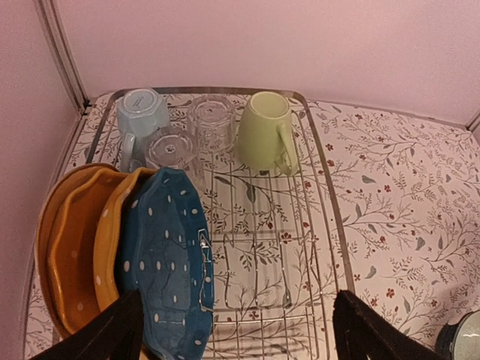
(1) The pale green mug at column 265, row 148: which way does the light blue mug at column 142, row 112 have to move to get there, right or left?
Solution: right
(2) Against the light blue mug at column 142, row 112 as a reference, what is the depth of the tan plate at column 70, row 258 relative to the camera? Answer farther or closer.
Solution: closer
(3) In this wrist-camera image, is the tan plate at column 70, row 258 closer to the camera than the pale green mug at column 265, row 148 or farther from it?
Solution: closer
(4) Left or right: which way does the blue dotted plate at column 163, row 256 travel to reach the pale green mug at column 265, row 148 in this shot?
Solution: right
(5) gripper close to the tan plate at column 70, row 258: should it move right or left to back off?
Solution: right
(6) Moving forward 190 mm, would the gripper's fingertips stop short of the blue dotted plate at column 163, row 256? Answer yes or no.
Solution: No.
